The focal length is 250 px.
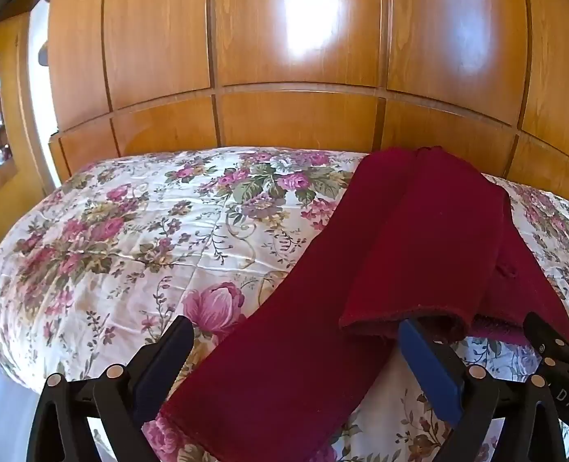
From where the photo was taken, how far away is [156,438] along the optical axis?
0.386 feet

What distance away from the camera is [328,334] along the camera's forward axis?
0.18 meters

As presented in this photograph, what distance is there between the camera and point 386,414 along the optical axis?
0.418ft

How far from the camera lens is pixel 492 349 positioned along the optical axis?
14.7cm

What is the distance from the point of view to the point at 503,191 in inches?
12.69

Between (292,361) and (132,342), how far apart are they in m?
0.14

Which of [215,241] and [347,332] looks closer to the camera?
[347,332]

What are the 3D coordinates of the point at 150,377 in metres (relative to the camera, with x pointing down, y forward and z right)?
(0.048, 0.066, -0.046)

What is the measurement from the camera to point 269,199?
372mm

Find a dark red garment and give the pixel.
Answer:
(378,242)

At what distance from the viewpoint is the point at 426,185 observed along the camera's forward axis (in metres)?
0.27

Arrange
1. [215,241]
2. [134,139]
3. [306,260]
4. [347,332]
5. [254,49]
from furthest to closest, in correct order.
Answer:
1. [134,139]
2. [254,49]
3. [215,241]
4. [306,260]
5. [347,332]

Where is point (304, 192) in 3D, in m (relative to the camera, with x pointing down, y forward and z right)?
(-0.058, 0.378, 0.029)

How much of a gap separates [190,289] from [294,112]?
0.48 meters

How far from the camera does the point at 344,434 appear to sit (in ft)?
0.40

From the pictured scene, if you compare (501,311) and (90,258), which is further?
(90,258)

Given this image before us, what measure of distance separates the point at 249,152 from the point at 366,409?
0.50 m

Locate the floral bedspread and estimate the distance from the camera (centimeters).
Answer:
[134,230], 32.1 centimeters

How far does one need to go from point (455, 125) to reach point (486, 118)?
0.10m
